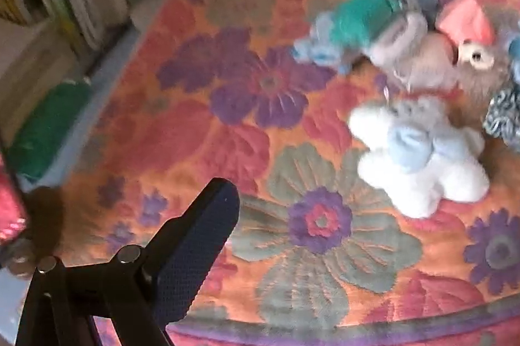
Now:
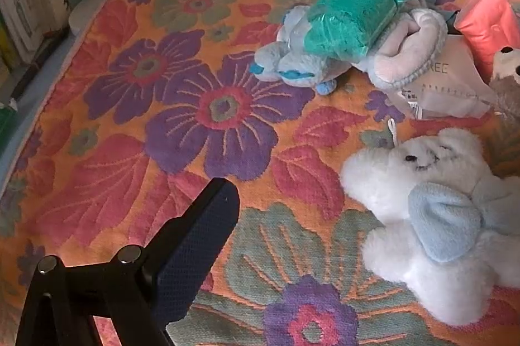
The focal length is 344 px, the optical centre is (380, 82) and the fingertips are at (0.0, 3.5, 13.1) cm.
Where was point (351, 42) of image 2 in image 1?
[359, 36]
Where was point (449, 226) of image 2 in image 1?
[410, 148]
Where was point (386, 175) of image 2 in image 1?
[377, 120]
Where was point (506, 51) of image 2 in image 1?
[466, 43]
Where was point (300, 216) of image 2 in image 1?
[320, 150]
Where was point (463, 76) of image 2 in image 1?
[438, 61]
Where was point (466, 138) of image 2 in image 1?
[436, 102]
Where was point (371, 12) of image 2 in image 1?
[372, 16]
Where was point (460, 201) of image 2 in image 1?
[419, 134]
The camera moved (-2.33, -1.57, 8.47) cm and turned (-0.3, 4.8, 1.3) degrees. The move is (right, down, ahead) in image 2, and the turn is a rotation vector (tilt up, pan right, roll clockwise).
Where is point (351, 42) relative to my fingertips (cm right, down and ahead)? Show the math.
Match in image 1: (359, 36)
Lens distortion: small
With the camera's turn undone = (359, 36) rotated by (0.3, -4.8, -1.3) degrees = (329, 35)
Disparity in x = 329 - 351 = -22 px
Pixels from centre = 329 - 380 = -51 px
Depth = (focal length * move right - pixels from centre * move ahead) / disparity = (344 * (-2.33) - (-51) * 8.47) / (-22) = (-801.52 - (-431.97)) / (-22) = -369.55 / (-22) = 16.8 cm
Right of the camera = (x - centre x) * depth / focal length = (351 - 380) * 16.8 / 344 = -1.4 cm
Down from the camera = (y - centre y) * depth / focal length = (42 - 82) * 16.8 / 344 = -2.0 cm
Offset = (right, down, depth) - fingertips = (-1.4, -2.0, 16.8) - (0.0, 3.5, 13.1) = (-1.4, -5.5, 3.7) cm
Would closing now pinch that exact spot? no
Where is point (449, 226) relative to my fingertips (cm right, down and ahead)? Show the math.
Match in image 1: (410, 148)
Lens distortion: too large to triangulate
Estimated depth ≈ 11.8 cm
Right of the camera ≈ 2.6 cm
Down from the camera ≈ 5.4 cm
Offset = (right, down, depth) - fingertips = (2.6, 5.4, 11.8) - (0.0, 3.5, 13.1) = (2.6, 1.9, -1.3) cm
Would closing now pinch that exact spot? maybe
